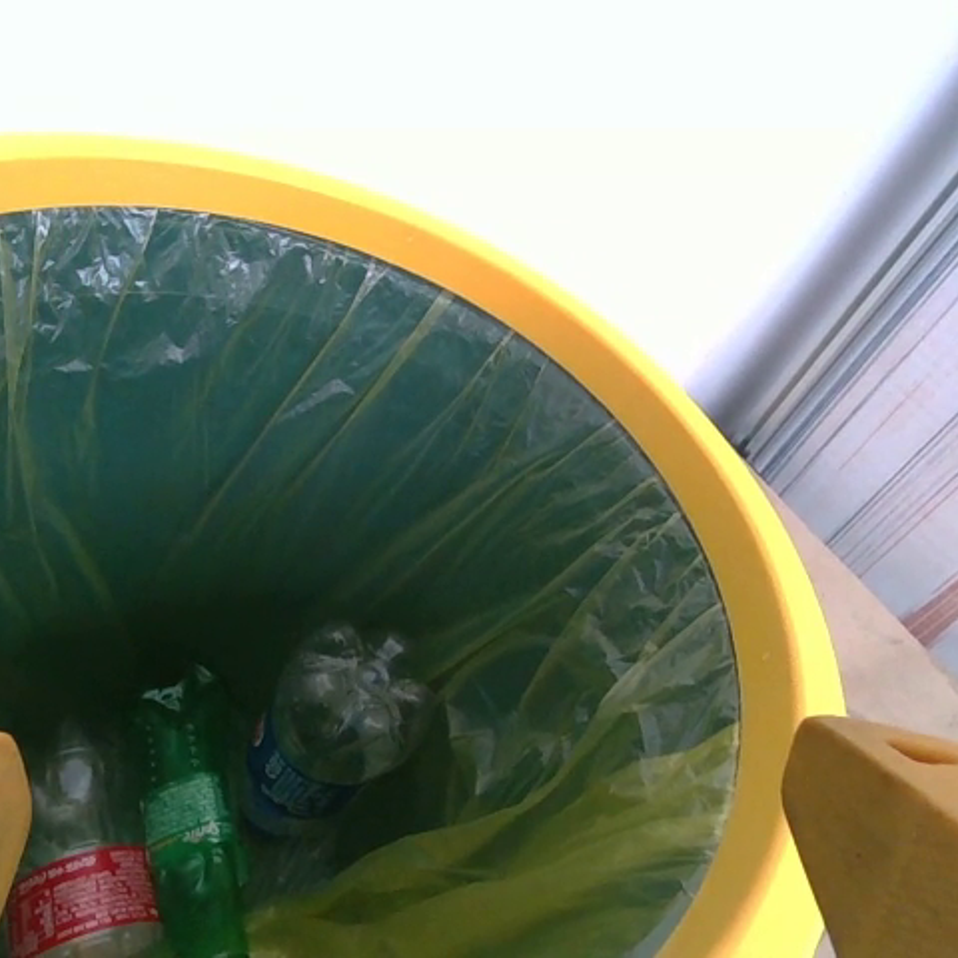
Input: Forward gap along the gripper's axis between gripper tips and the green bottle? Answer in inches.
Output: Approx. 6.2 inches
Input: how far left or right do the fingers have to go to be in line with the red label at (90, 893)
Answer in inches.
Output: Left by 4.8 inches
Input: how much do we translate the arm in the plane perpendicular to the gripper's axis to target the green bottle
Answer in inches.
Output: Left by 3.4 inches, down by 8.4 inches
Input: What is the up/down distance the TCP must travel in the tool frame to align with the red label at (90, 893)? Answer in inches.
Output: Down by 8.5 inches
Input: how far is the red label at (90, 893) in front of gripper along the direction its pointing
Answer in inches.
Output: Approx. 5.3 inches
